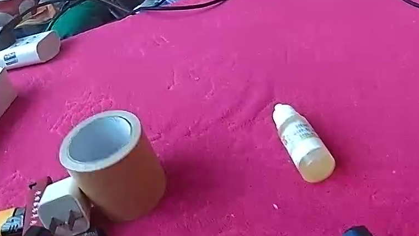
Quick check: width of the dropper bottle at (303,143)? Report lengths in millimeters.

20 mm.

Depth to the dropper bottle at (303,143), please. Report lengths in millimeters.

182 mm.

